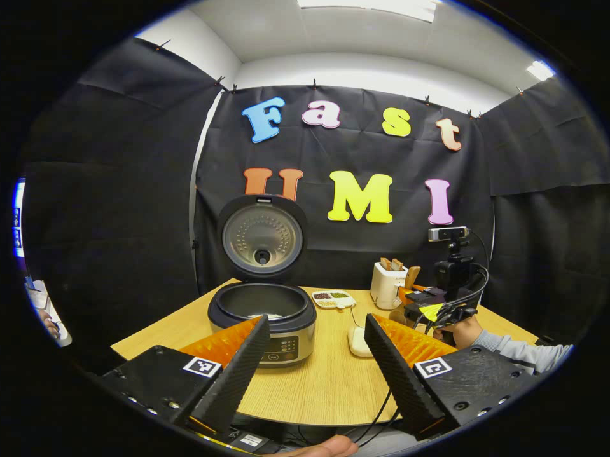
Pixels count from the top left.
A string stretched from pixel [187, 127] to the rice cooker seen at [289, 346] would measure 1.27 m.
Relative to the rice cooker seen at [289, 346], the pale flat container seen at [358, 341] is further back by 0.11 m.
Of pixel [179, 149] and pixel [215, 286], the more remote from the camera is pixel [215, 286].
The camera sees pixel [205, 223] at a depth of 1.07 m.
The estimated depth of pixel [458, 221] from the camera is 0.98 m.
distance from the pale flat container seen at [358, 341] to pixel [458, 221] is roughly 1.04 m
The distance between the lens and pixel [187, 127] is 0.90 m.
